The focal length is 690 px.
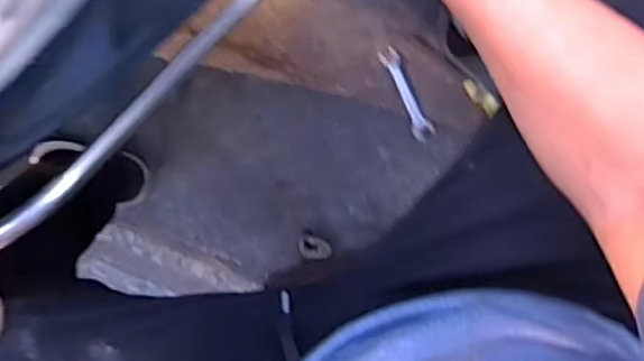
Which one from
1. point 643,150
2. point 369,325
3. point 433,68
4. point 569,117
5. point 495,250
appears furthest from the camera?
point 433,68

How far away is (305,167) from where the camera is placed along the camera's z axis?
1.022m

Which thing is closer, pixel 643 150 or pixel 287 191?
pixel 643 150

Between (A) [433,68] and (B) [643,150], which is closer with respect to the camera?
(B) [643,150]

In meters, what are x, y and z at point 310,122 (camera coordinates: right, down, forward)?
(-0.018, -0.086, 1.019)

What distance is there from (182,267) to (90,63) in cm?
53.3

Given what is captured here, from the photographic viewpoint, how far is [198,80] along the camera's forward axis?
1014mm

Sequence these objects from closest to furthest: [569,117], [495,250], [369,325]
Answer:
[569,117], [369,325], [495,250]

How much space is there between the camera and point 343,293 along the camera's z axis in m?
0.592

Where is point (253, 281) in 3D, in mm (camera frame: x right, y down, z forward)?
(-107, 158, 1063)

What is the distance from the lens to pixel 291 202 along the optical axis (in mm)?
1026

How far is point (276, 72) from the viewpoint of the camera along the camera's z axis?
100.8 centimetres

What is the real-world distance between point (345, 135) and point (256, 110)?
0.137 m

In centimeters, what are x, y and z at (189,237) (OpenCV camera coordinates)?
(-20.5, 8.7, 105.4)

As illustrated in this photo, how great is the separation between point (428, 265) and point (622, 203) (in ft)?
0.706

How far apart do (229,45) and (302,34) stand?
0.354 ft

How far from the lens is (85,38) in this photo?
570 mm

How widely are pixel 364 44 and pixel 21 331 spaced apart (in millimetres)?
623

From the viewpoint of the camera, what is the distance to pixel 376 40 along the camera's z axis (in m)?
0.991

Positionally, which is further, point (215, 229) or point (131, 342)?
point (215, 229)

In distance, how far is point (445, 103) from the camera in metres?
0.985

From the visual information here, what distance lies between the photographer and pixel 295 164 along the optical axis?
1.021 meters

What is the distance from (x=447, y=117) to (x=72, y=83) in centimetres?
56.9
